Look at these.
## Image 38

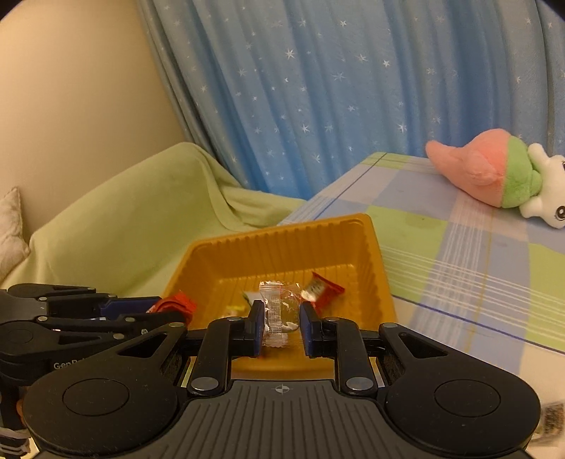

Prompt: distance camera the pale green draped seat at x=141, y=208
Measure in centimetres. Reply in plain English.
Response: Approximately 101.9 cm.

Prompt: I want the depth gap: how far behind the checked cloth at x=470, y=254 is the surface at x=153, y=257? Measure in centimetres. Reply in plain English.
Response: by 80.7 cm

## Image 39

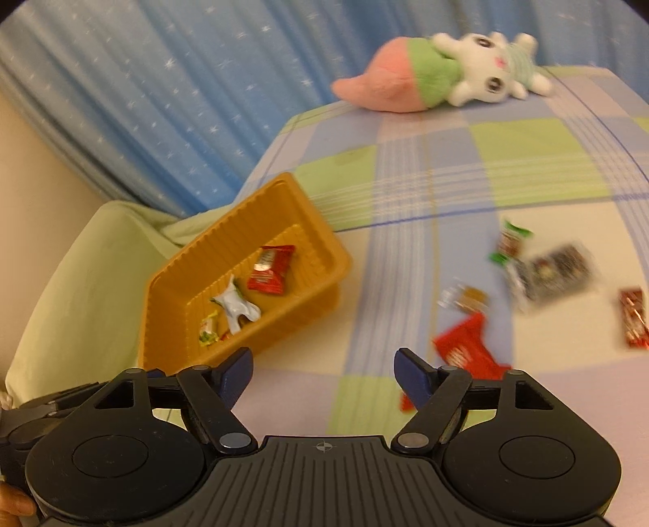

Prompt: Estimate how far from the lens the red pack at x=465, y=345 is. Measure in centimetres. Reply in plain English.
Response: Estimated at 20.2 cm.

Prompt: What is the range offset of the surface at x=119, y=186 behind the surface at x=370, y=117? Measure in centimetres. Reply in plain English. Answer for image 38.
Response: 31.3 cm, approximately.

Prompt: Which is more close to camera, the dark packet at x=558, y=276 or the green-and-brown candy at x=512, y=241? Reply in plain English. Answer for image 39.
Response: The dark packet is nearer the lens.

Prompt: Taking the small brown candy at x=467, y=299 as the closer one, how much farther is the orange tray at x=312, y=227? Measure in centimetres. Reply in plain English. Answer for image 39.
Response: Something like 6.9 cm.

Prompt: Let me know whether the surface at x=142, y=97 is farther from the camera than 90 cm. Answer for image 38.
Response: yep

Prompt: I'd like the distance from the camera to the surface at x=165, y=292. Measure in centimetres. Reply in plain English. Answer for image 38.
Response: The camera is 32.4 cm from the surface at x=165, y=292.

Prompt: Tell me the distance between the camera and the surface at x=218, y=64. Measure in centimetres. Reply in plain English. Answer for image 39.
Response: 62.4 cm or so.

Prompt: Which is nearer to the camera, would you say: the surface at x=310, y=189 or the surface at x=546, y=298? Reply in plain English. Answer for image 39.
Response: The surface at x=546, y=298.

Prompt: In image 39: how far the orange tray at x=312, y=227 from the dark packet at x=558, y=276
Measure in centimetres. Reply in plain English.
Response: Roughly 23.4 cm.

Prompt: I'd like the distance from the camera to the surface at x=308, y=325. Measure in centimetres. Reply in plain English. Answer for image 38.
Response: Estimated at 10.4 cm.

